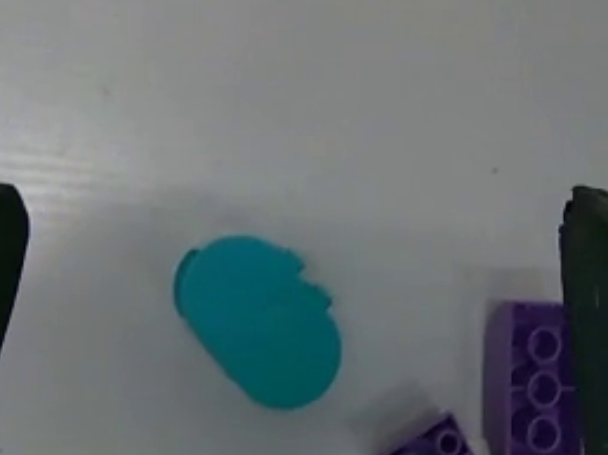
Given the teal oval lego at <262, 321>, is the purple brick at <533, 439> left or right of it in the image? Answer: right
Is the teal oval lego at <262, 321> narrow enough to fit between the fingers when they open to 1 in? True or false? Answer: false
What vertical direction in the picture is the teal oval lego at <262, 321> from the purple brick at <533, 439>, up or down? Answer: up
